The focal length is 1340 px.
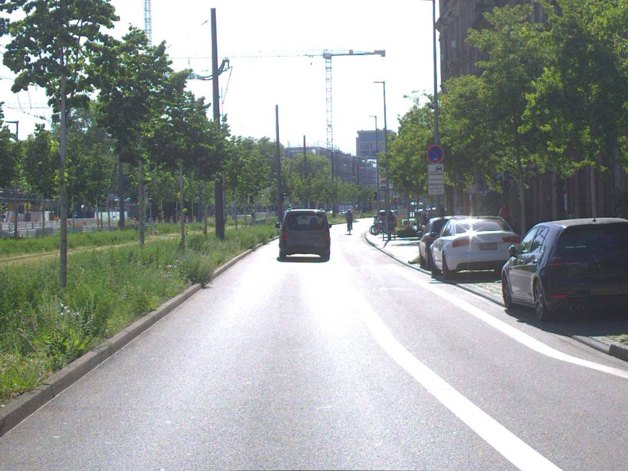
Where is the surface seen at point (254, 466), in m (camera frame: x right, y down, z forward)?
(-0.37, 1.40, 8.25)

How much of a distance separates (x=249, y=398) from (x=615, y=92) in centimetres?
1973

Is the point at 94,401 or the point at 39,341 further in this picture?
the point at 39,341

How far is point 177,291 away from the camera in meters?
24.3

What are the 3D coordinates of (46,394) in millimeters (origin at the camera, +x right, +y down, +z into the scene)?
(-2119, 1249, 10663)

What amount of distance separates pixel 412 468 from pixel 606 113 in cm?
2100

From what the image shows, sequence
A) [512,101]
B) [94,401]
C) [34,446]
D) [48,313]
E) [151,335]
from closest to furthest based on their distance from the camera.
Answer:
[34,446] < [94,401] < [48,313] < [151,335] < [512,101]

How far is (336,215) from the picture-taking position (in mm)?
47250

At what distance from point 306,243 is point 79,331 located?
107ft

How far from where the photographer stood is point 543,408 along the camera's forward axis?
1093 cm

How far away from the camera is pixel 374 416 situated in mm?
10397

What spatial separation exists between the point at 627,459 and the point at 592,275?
33.1 ft

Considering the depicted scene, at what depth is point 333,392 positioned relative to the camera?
38.3ft

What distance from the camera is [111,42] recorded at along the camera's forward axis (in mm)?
19830

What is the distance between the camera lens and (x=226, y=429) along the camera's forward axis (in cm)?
976

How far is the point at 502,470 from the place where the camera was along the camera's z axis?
8312 mm

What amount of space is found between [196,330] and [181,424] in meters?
7.80

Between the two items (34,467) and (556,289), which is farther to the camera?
(556,289)

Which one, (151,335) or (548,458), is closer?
(548,458)

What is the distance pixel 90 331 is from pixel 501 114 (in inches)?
1025

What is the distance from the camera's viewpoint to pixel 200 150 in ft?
129

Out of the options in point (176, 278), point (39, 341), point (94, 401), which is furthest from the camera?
point (176, 278)

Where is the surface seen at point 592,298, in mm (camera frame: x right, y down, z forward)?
(3834, 865, 18484)
